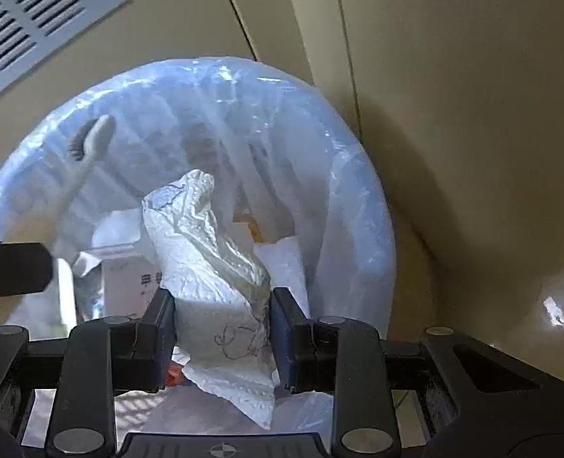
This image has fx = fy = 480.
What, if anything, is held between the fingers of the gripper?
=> A crumpled white tissue or wrapper
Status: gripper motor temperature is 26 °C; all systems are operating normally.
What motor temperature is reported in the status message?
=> 26 °C
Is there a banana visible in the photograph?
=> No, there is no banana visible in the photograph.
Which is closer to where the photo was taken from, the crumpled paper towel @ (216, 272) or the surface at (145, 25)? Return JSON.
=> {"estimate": "crumpled paper towel @ (216, 272)"}
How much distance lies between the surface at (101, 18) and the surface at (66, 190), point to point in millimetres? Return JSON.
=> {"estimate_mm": 117}
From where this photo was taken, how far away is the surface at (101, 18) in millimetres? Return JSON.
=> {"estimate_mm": 269}
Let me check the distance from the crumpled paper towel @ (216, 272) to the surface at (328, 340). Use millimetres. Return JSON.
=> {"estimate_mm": 43}
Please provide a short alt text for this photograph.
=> A black robotic gripper holds a crumpled white item above a bin lined with a translucent plastic bag.
